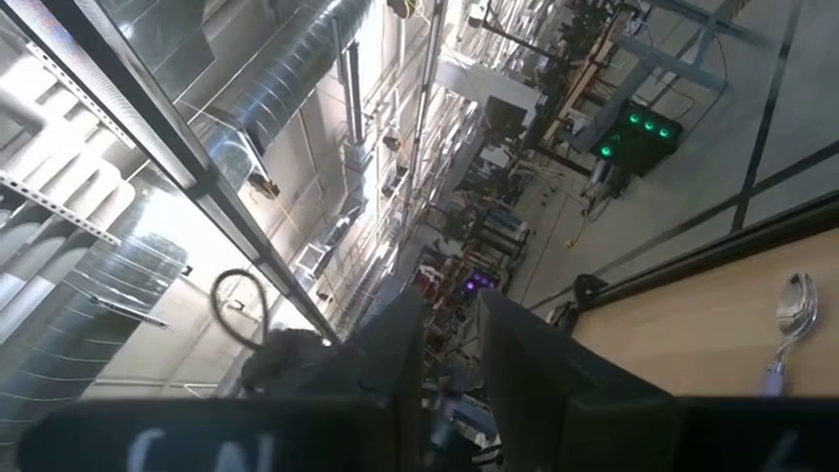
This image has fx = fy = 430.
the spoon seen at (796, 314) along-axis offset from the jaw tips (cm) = 19.3
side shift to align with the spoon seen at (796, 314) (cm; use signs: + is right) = 28.5
